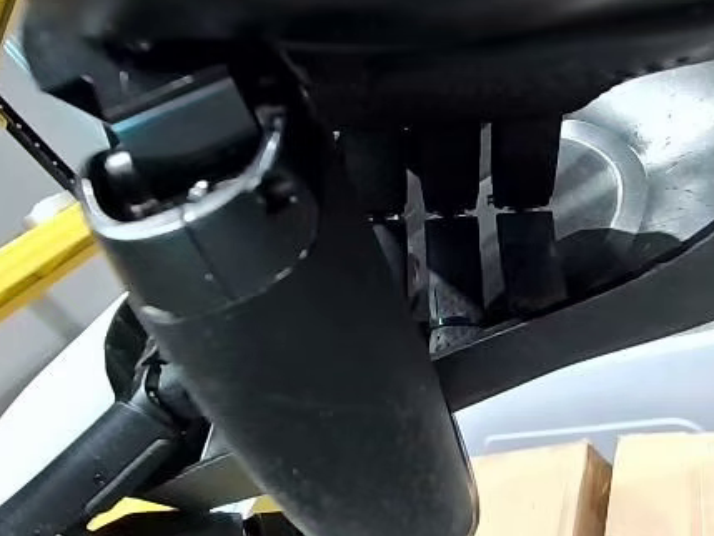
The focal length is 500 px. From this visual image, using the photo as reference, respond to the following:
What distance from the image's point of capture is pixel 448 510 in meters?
0.093

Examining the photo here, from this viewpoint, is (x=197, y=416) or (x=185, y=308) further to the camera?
(x=197, y=416)

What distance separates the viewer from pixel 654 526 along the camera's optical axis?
0.450 metres

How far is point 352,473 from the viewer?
0.264 ft

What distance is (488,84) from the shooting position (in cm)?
6.7

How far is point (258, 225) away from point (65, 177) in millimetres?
1173

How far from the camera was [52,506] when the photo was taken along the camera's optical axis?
0.178 meters

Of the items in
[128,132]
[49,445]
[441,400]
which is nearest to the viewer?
[128,132]

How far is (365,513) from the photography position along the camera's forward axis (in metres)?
0.085

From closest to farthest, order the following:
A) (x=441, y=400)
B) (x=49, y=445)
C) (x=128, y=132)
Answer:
(x=128, y=132) → (x=441, y=400) → (x=49, y=445)

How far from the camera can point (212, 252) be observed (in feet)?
0.199

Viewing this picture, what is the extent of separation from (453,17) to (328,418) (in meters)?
0.055

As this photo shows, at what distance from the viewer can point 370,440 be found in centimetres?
7.8

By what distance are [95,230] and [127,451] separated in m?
0.144

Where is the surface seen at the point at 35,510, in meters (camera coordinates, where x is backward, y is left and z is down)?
(-0.178, 0.107, 0.081)

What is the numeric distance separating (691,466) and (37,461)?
527 mm

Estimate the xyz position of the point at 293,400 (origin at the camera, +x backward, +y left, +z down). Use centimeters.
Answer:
(-7.2, 0.9, 1.9)

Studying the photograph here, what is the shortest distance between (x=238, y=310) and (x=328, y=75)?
0.109 ft

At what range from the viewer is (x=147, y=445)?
0.181m

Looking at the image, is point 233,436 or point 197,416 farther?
point 197,416

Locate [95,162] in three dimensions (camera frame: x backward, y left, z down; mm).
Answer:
(-65, 32, -13)

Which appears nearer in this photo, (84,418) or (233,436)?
(233,436)
